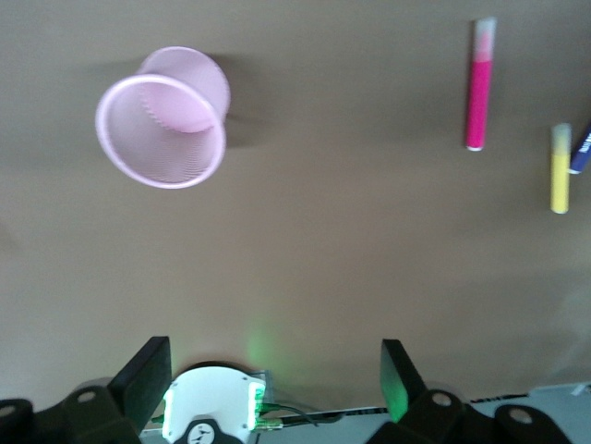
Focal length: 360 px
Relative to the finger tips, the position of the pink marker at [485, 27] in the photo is higher.
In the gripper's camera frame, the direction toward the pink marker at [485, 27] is up.
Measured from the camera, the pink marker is 0.322 m away.
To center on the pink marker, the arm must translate right.
